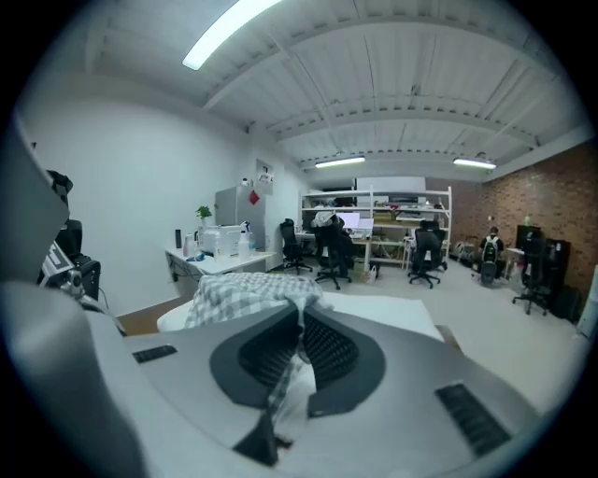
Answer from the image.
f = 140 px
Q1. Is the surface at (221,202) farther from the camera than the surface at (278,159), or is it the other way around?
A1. The surface at (278,159)

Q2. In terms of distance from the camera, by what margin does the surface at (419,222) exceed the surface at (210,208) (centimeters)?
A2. 82 centimeters

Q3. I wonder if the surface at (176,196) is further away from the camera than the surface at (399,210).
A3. No

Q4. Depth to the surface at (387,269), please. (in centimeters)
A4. 278 centimeters

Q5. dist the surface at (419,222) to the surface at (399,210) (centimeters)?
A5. 52 centimeters

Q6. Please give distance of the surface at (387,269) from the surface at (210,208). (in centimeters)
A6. 351 centimeters

